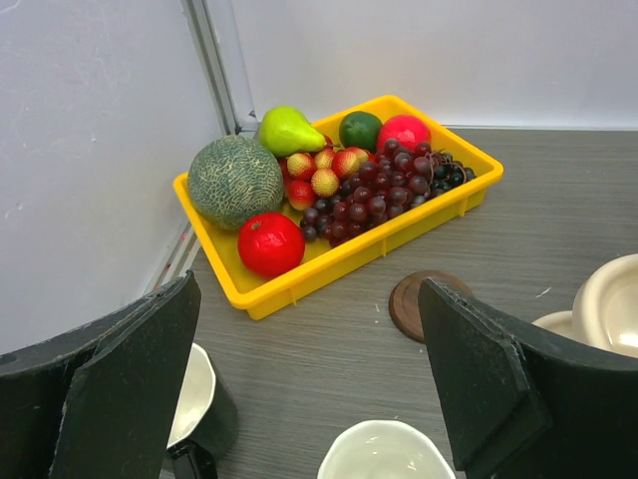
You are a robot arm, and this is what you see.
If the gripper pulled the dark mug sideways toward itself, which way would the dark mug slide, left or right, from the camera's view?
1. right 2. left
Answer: 1. right
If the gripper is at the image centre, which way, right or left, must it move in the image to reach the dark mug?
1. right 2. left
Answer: 2. left
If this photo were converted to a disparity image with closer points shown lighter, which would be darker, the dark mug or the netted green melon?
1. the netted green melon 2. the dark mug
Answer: 1. the netted green melon
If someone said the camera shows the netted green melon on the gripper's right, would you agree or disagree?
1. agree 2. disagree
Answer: 2. disagree
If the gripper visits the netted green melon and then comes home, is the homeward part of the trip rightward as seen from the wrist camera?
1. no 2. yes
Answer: 2. yes
